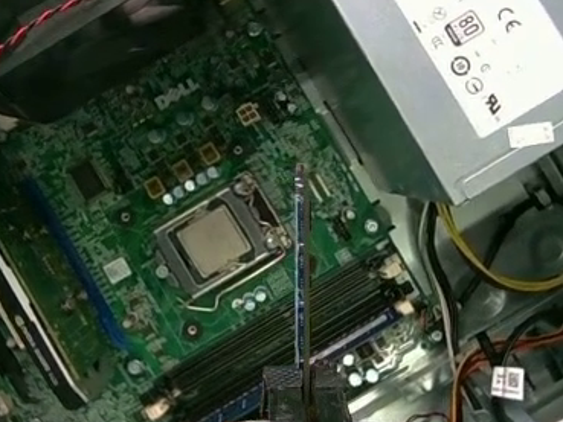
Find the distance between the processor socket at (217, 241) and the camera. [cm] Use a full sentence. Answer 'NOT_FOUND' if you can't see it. The camera depth at the processor socket at (217, 241) is 34.3 centimeters.
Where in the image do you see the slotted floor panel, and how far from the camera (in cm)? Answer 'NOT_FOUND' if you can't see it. NOT_FOUND
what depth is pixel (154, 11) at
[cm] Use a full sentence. From the viewpoint of this photo, pixel (154, 11) is 24.1 centimeters away.
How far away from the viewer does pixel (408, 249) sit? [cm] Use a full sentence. The photo places pixel (408, 249) at a depth of 35.8 centimeters.
